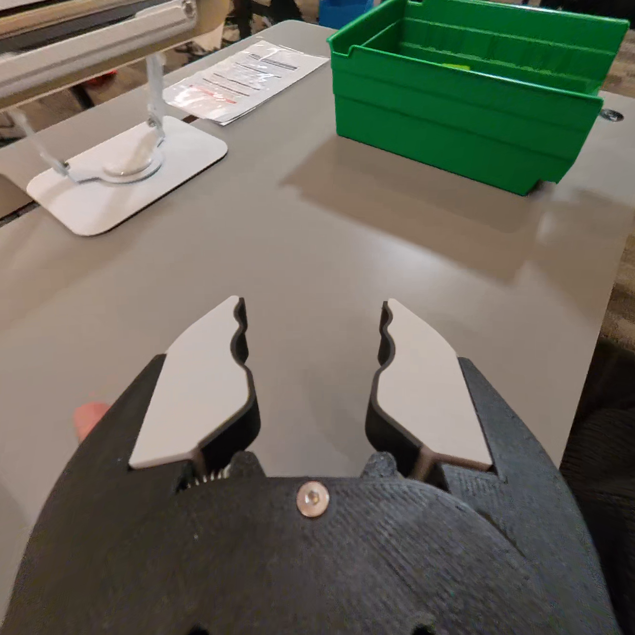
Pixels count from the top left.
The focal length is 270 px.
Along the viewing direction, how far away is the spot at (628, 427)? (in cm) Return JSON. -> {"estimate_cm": 20.5}
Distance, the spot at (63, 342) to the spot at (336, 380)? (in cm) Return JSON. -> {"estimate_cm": 24.7}
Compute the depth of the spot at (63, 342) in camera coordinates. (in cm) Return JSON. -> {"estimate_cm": 24.0}
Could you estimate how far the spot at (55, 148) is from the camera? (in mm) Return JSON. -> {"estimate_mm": 391}
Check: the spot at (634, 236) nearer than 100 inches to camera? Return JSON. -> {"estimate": true}
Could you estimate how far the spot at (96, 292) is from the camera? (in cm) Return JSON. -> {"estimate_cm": 26.6}
